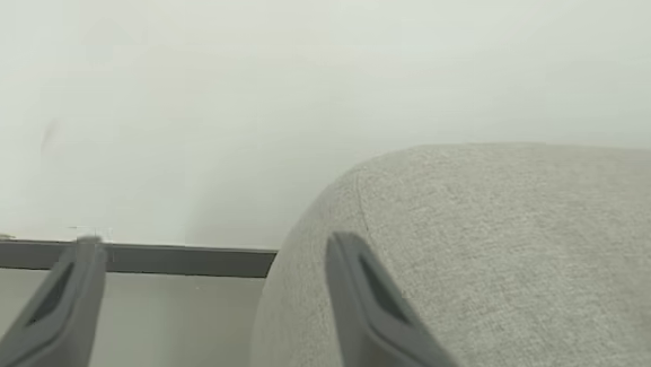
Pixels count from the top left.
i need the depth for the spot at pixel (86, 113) Roughly 56.7 centimetres
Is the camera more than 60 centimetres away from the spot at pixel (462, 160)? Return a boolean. False
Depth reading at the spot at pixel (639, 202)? Roughly 31.6 centimetres
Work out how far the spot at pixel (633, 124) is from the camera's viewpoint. Roughly 71.1 centimetres
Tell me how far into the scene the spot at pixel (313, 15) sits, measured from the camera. Roughly 57.0 centimetres
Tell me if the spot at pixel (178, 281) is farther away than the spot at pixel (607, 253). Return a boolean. True
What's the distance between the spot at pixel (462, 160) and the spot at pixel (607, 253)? Roughly 10.4 centimetres
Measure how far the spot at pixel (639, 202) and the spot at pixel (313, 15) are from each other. Roughly 34.9 centimetres
